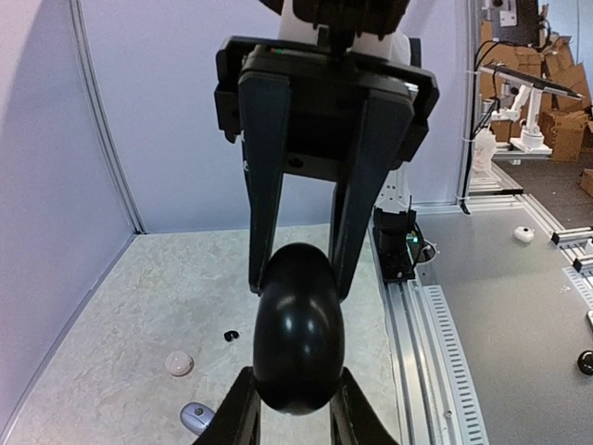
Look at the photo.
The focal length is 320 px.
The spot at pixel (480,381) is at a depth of 39.8 centimeters.
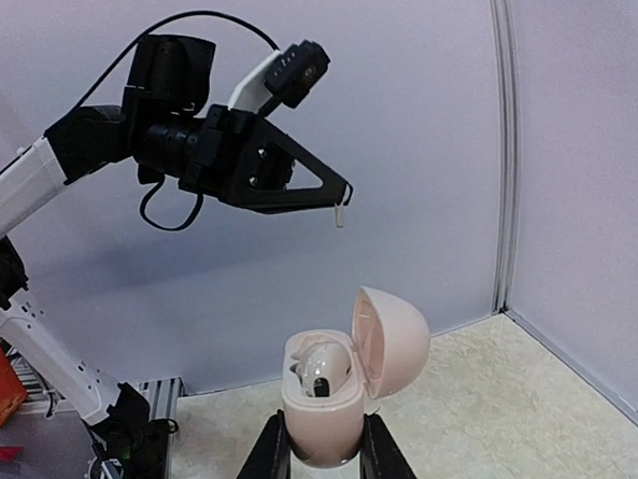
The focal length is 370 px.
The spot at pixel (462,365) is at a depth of 61.5 centimeters.
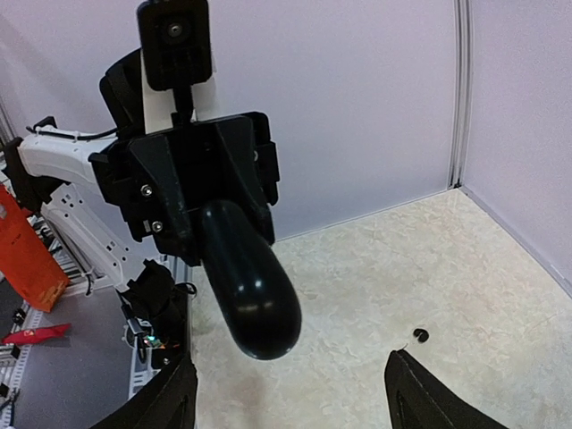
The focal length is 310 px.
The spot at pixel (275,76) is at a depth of 53.9 centimeters.
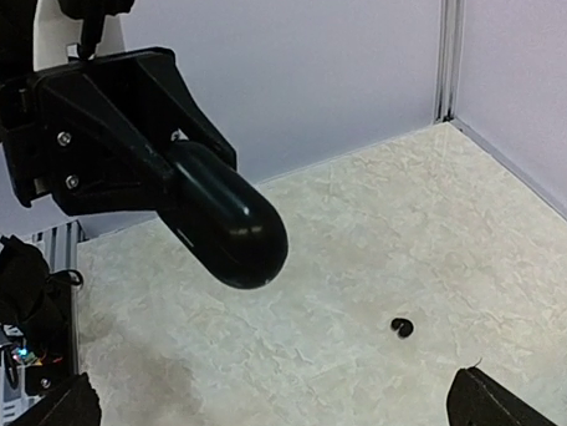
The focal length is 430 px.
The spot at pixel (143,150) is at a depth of 14.6 centimeters.
